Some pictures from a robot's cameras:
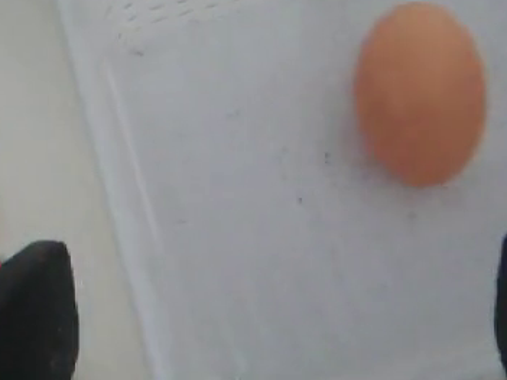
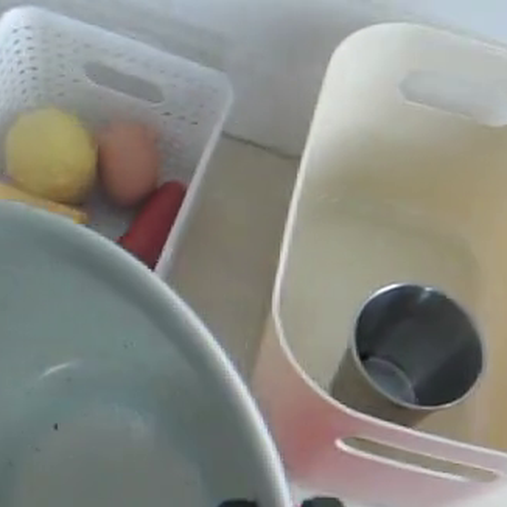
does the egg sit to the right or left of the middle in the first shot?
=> right
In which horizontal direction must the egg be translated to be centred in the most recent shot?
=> right
